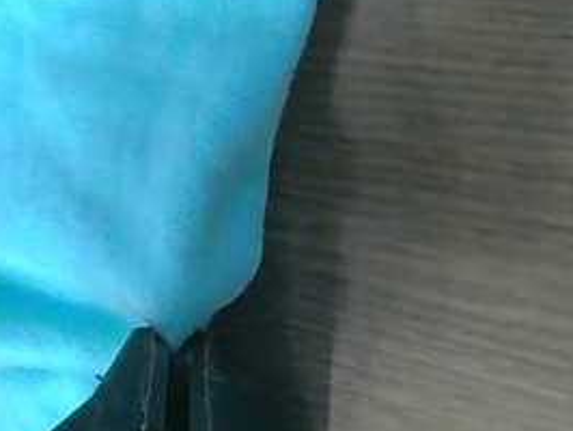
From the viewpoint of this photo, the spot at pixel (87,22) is 0.16 m away.
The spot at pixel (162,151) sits 0.16 m from the camera.
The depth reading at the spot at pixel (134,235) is 0.16 m.
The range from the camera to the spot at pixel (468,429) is 0.19 m.
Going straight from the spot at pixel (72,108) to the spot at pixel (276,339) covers 0.07 m.
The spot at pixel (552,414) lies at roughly 0.18 m from the camera.
